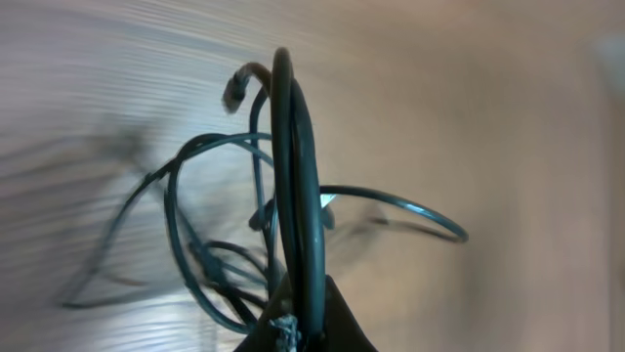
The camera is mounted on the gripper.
viewer distance to pixel (x=439, y=46) (centimetres): 42.9
how much farther pixel (x=597, y=288) is than pixel (x=62, y=29) (centimetres): 47.0
depth of pixel (x=588, y=282) (centimetres): 66.7
sensor-to-pixel (x=298, y=19) distance (centimetres): 31.5
